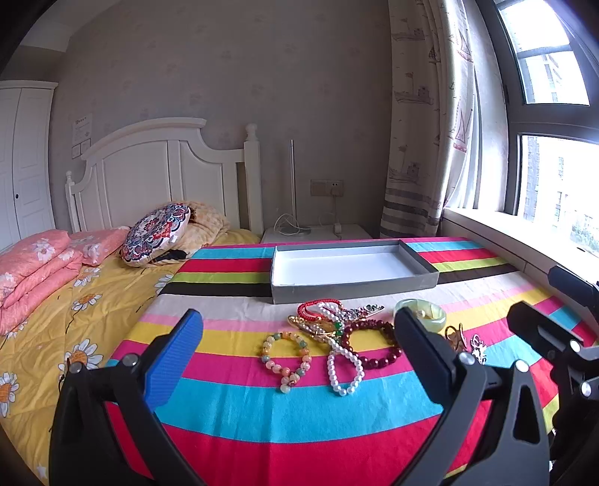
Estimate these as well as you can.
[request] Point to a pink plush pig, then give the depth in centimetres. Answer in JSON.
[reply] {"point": null, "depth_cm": null}
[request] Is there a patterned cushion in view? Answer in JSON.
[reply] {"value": true}
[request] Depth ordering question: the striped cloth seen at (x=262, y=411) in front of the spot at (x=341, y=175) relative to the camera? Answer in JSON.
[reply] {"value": true}
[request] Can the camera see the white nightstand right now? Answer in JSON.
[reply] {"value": true}
